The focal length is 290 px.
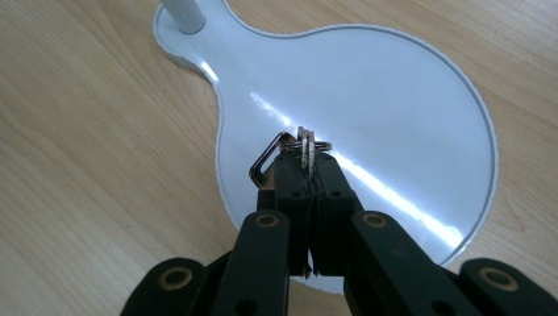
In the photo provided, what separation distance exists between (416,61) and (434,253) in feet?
0.384

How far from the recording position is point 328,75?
0.187m

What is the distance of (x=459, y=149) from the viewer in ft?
0.550

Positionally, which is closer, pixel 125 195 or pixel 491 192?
pixel 491 192

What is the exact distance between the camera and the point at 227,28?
204 millimetres

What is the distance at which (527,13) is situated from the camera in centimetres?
18.7

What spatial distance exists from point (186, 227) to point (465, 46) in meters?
0.223

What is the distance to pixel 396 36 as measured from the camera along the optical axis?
18.6cm

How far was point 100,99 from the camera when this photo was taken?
0.220m

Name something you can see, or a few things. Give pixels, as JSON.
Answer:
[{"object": "small metal key ring", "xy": [303, 142]}]

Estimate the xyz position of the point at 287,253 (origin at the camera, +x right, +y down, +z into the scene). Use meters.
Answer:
(0.002, 0.020, 0.062)

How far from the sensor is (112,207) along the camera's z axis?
0.667ft

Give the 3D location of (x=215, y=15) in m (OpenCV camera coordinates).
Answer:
(-0.046, -0.105, 0.208)

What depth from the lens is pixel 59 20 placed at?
0.237 metres

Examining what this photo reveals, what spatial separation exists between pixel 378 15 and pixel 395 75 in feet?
0.173

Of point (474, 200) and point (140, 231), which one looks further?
point (140, 231)

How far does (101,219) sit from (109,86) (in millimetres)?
101

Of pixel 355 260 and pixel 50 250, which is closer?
pixel 355 260
